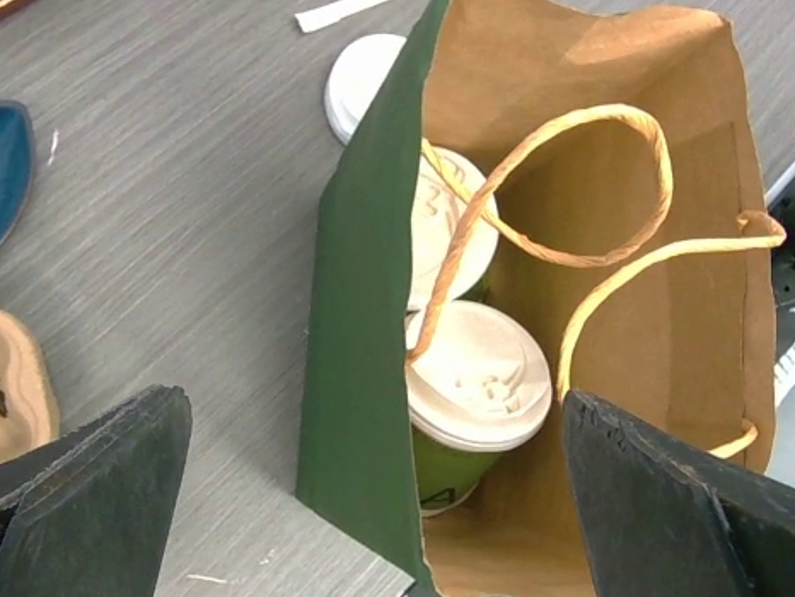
Compared with the jaws, is the open green paper bag at <353, 331> on the left or the right? -> left
Quick sanity check: is the green paper cup at <476, 391> closer than 15 cm to the end effector tips? Write 1 for yes and 0 for no. -> 0
fingertips to the open green paper bag at <353, 331>, forward component along the approach axis only? -> 9.2 cm
